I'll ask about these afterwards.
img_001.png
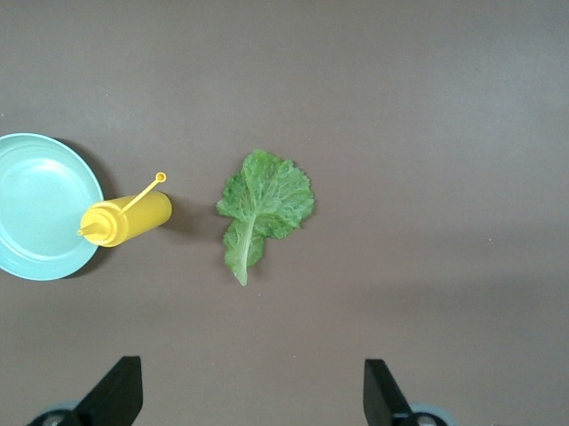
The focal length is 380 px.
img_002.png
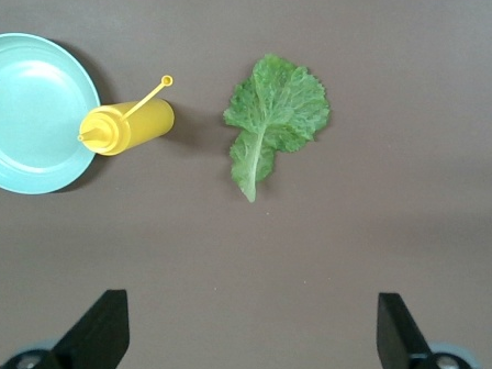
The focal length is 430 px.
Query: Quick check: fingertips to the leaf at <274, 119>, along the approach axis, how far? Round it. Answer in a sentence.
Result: That'd be 36 cm.
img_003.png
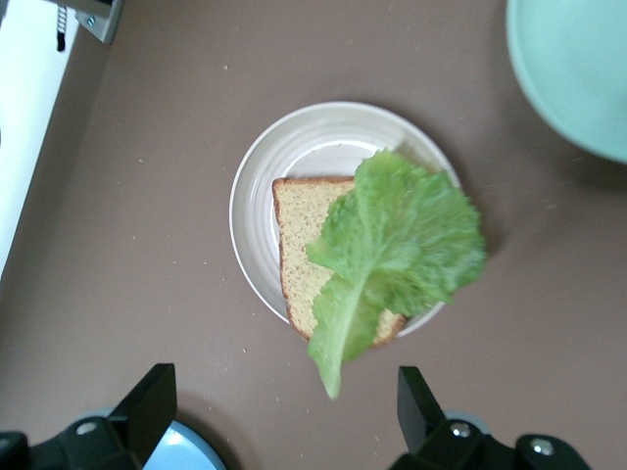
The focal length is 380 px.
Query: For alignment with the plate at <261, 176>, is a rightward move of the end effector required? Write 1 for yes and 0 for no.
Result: 0
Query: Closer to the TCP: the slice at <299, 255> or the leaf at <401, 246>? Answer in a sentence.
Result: That would be the leaf.
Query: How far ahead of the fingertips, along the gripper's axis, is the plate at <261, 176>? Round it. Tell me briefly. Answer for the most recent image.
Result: Around 18 cm to go.
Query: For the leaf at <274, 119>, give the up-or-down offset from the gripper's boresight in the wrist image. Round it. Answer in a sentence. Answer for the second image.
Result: The leaf at <274, 119> is 5 cm up.
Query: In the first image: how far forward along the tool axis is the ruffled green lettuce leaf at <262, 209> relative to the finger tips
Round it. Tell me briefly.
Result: 34 cm forward.
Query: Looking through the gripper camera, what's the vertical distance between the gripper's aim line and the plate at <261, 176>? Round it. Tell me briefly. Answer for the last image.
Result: 9 cm up in the wrist view.
